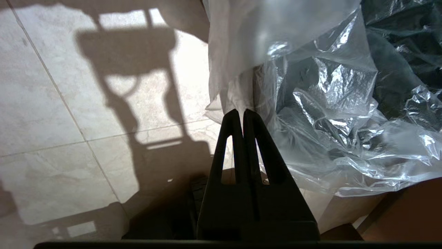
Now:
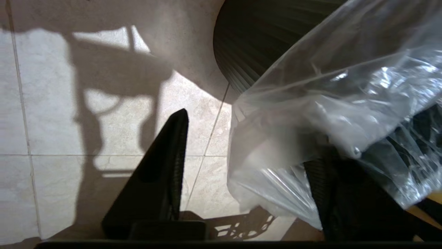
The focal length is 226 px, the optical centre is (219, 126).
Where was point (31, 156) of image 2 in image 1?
[87, 142]
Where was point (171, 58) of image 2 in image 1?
[169, 25]
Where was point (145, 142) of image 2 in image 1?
[173, 112]
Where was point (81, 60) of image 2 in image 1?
[91, 51]
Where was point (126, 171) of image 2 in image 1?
[167, 141]
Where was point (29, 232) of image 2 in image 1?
[110, 199]
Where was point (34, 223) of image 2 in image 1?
[111, 192]
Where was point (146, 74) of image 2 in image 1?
[152, 48]
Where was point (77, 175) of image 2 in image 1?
[127, 151]
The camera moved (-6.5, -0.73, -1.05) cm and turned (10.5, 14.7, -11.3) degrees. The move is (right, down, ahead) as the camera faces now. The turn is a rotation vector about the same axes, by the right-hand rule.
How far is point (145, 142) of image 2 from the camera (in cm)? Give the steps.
Match in image 1: (173, 112)
Lens distortion: small
With the camera's turn undone = (173, 112) rotated by (-10.5, -14.7, 11.3) degrees = (108, 138)
Parallax in x = 108 - 145 = -37 px
Pixels from centre = 108 - 219 = -111 px
Depth = (focal length * move right - pixels from centre * move ahead) / parallax = (226 * (-6.5) - (-111) * (-1.05)) / (-37) = (-1469 - 116.55) / (-37) = -1585.55 / (-37) = 42.9 cm
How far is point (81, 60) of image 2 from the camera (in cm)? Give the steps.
Match in image 1: (91, 51)
Lens distortion: small
With the camera's turn undone = (91, 51) rotated by (-10.5, -14.7, 11.3) degrees = (28, 53)
Parallax in x = 28 - 81 = -53 px
Pixels from centre = 28 - 219 = -191 px
Depth = (focal length * move right - pixels from centre * move ahead) / parallax = (226 * (-6.5) - (-191) * (-1.05)) / (-53) = (-1469 - 200.55) / (-53) = -1669.55 / (-53) = 31.5 cm
